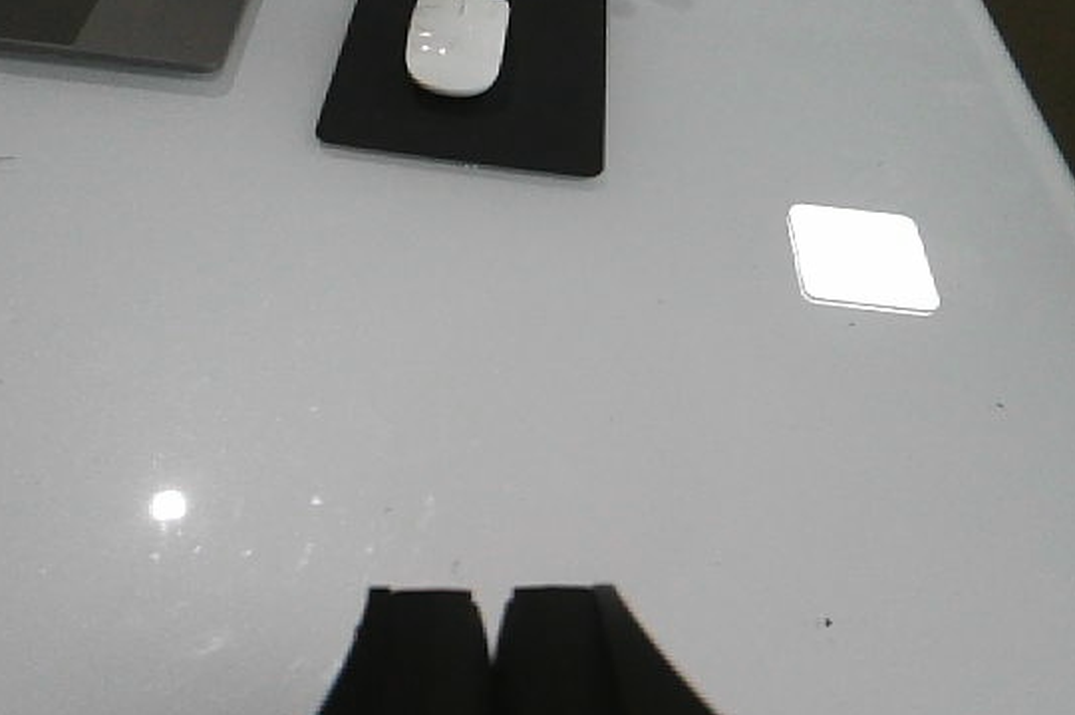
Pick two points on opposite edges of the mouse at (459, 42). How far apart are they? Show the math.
Actual size ≈ 5.7 cm
Edge pixels: (409, 35), (503, 50)
Size in the image = √((503 − 409)² + (50 − 35)²) = 95 px
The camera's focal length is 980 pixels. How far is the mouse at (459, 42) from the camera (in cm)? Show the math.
Depth = focal length × actual size ÷ size in the image = 980 × 5.7 ÷ 95 = 58.8 cm
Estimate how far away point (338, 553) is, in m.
0.390
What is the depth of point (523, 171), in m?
0.546
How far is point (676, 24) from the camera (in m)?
0.657
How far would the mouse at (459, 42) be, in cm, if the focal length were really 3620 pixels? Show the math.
Depth = focal length × actual size ÷ size in the image = 3620 × 5.7 ÷ 95 = 217.2 cm
